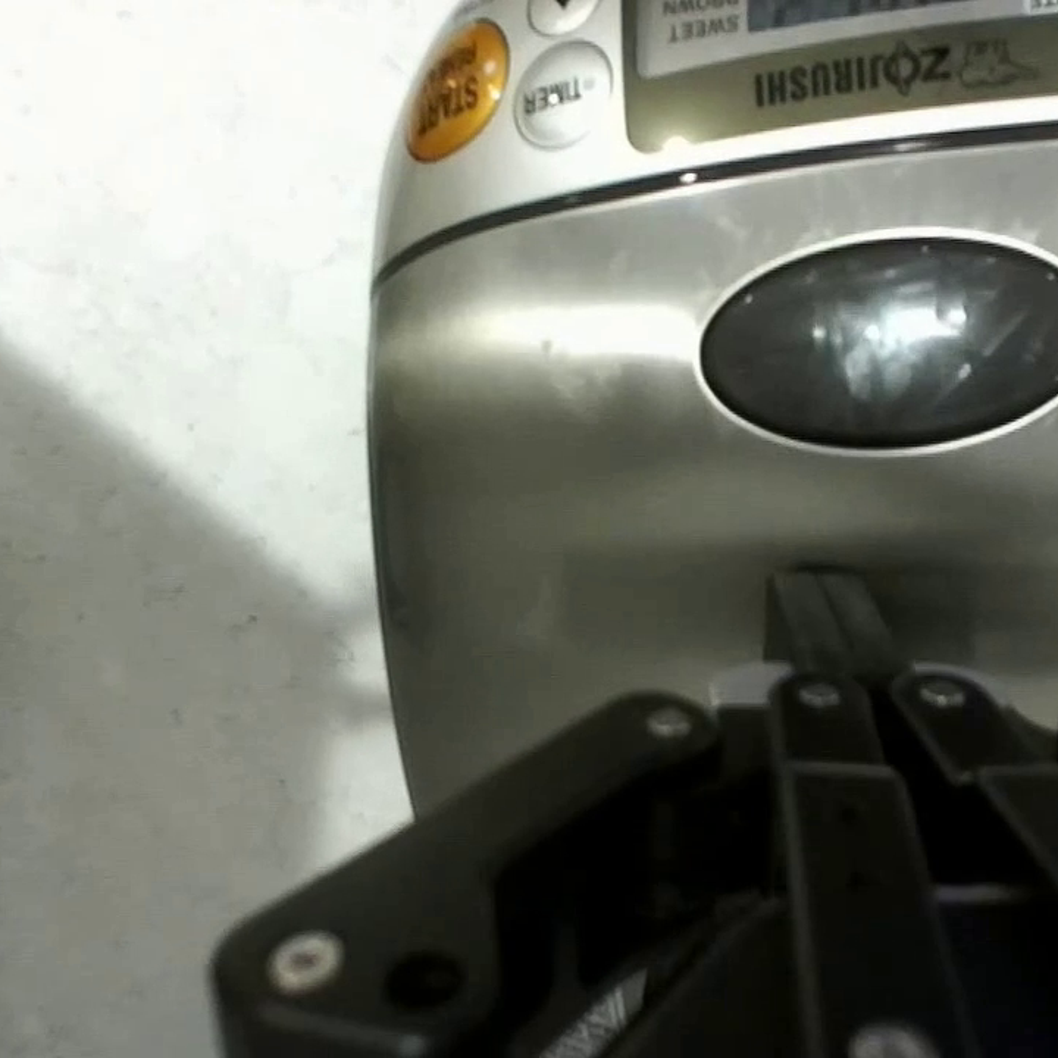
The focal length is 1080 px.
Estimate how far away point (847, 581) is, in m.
0.16
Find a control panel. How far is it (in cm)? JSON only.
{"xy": [919, 81], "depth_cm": 16.6}
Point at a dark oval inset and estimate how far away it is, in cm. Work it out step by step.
Position in the image: (902, 343)
Opposite edges: (896, 236), (907, 449)
Span in the image = sqrt((907 - 896)**2 + (449 - 236)**2) = 213 px
True span ~ 3.2 cm
Depth = focal length * true span / span in the image = 1080 * 3.2 / 213 = 16.2 cm
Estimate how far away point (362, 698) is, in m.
0.45
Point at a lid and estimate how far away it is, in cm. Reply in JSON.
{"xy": [566, 542], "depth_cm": 18.9}
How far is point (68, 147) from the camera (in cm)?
39.1
